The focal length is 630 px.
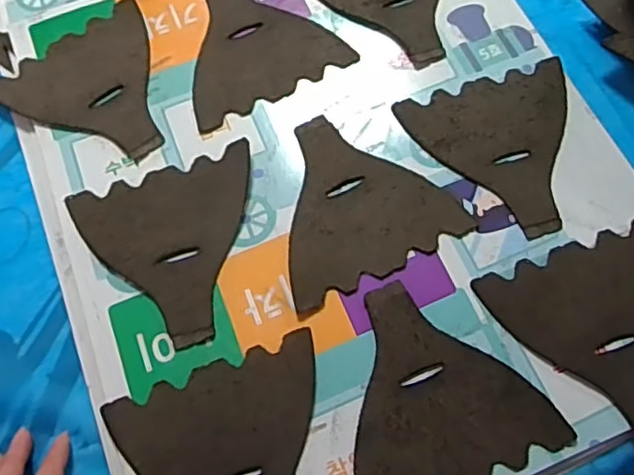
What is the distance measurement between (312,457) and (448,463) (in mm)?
80

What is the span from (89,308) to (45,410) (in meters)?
0.067

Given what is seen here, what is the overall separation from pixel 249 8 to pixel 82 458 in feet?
1.153

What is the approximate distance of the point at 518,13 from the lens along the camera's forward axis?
0.489 metres

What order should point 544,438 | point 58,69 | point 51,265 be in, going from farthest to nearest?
point 58,69 → point 51,265 → point 544,438

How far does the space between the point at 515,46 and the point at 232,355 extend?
0.315 meters

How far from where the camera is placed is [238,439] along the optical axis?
0.386 m

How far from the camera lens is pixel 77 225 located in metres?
0.455

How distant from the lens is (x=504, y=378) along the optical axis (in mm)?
381

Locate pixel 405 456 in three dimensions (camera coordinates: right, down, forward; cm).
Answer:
(5.3, 12.9, 37.0)

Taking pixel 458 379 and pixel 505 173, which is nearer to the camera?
pixel 458 379

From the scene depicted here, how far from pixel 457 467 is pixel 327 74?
29.5 centimetres

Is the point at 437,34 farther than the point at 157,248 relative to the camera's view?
Yes

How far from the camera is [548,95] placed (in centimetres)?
45.6

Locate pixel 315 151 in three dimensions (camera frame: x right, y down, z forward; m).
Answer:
(-0.001, -0.063, 0.456)

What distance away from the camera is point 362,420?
0.381 metres

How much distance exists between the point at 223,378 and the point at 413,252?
147 mm

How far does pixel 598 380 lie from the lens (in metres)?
0.375

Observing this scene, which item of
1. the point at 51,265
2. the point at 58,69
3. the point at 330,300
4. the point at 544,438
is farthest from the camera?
the point at 58,69

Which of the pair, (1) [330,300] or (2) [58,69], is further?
(2) [58,69]

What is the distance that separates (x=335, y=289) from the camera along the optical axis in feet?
1.365

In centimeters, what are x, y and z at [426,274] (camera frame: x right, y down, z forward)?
(7.3, 2.4, 41.4)

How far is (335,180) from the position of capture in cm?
44.7
